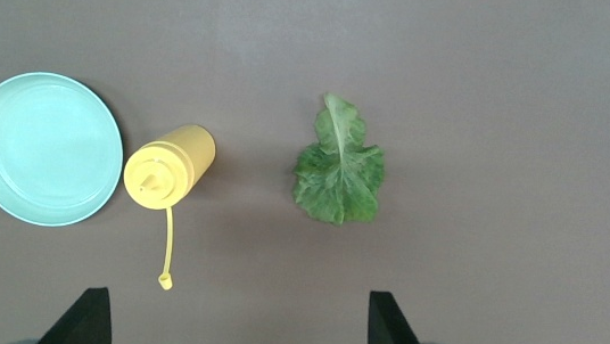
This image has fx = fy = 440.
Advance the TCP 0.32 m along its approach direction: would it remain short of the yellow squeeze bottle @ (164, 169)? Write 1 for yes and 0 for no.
0

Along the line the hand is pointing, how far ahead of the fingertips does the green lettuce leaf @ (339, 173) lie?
Along the gripper's pointing direction, the green lettuce leaf @ (339, 173) lies ahead of the fingertips by 391 mm.

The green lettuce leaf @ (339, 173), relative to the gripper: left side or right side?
For alignment with the green lettuce leaf @ (339, 173), the direction of travel is right.

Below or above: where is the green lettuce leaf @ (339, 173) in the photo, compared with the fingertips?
The green lettuce leaf @ (339, 173) appears above the fingertips in the photo.

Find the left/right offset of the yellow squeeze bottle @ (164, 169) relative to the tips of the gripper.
The left-right offset of the yellow squeeze bottle @ (164, 169) with respect to the end effector is 86 mm left.

